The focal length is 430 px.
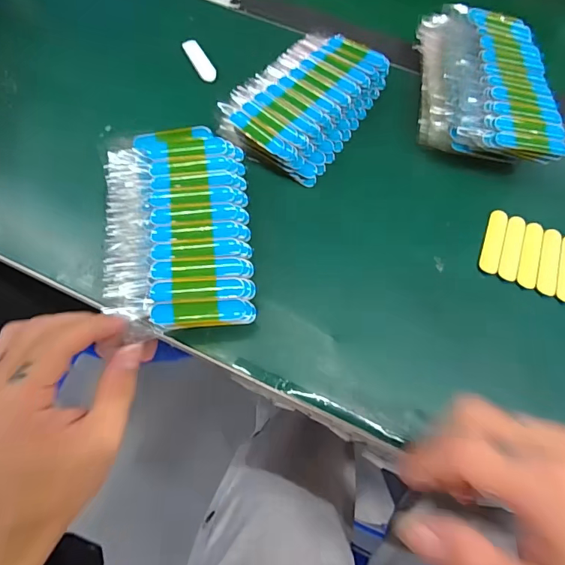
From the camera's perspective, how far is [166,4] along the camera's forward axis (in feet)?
1.488

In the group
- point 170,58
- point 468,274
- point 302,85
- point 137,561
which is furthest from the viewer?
point 137,561

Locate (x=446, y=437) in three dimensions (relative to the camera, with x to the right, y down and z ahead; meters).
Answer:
(0.075, 0.070, 0.200)

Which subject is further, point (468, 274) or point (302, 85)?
point (302, 85)

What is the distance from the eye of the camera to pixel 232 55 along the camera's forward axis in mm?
429

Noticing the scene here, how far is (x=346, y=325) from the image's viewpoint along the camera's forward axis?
333 millimetres

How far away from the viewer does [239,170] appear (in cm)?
34.6

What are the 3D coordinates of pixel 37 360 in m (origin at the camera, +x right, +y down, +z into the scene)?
(-0.123, 0.038, 0.224)

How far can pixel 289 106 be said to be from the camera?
0.364 meters

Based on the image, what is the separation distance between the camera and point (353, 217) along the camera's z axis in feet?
1.188

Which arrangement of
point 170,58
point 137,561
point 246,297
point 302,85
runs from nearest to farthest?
point 246,297, point 302,85, point 170,58, point 137,561

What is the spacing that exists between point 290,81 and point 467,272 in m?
0.231

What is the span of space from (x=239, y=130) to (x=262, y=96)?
0.041m

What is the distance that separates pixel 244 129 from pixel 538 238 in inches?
10.45

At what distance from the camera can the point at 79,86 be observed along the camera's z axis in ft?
1.347

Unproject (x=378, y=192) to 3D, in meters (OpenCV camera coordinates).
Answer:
(0.085, -0.080, 0.371)

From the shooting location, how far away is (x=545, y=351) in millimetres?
315

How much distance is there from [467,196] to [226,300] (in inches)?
9.10

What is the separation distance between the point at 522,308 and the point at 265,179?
230 mm

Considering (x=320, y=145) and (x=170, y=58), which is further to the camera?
(x=170, y=58)

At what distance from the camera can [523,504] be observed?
171 millimetres

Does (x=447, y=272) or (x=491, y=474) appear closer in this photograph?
(x=491, y=474)

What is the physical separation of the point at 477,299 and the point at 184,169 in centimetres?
25.3
